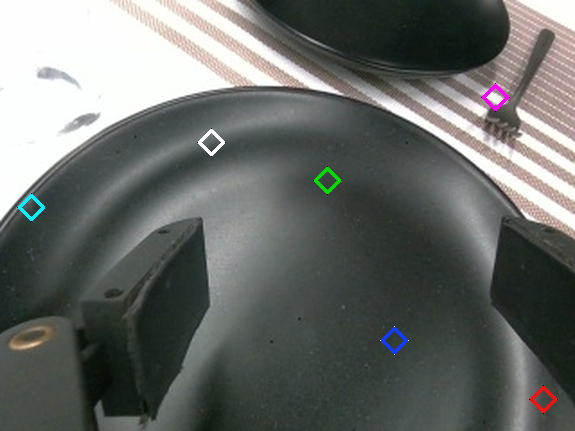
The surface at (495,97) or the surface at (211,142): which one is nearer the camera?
The surface at (211,142).
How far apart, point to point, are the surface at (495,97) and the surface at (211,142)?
8 inches.
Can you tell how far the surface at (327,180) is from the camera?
7 inches.
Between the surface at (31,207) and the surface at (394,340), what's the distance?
5 inches.
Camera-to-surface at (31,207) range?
5 inches.
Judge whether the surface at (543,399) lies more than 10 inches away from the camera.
No.
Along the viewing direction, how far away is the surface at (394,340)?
6 inches.
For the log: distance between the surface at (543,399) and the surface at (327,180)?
5 inches.
